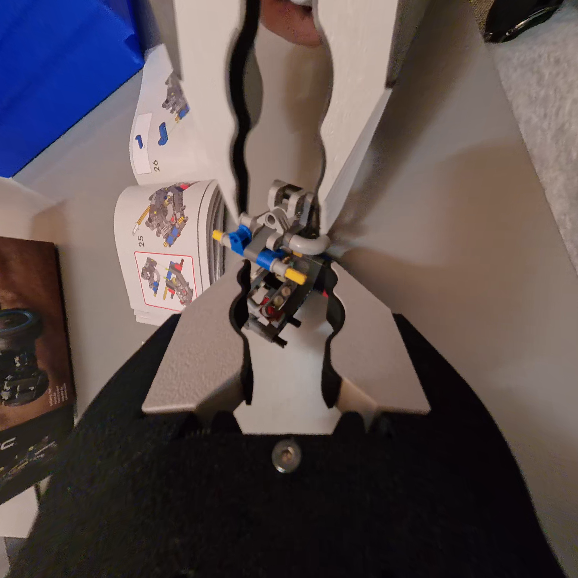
(1) Estimate depth: the blue bin near (56,69). Answer in m.
Solution: Looks like 0.216 metres.
(2) I want to know how far the grey table near (438,297) is from the camera. Answer in m.
Solution: It's about 0.154 metres away.
(3) The point at (523,100) — depth? Answer in m.
Solution: Around 0.180 metres.
(4) Need the closer of the open instruction booklet near (162,250) and the point at (18,370) to the camera.
Solution: That's the open instruction booklet near (162,250).
(5) How much extra distance from the camera does the point at (219,209) have compared with the point at (518,360)? Answer in m.
Solution: 0.062 metres behind.
(6) Is it the point at (425,95) or the point at (260,539) that's farther from the camera?
Solution: The point at (425,95), it's more distant.
(7) What is the direct line distance between the open instruction booklet near (162,250) and the point at (518,360)? Answer in m.
Solution: That's roughly 0.262 metres.
(8) How far apart, point to point, are the blue bin near (56,69) and the grey table near (438,297)? Answer in m.
Solution: Approximately 0.368 metres.
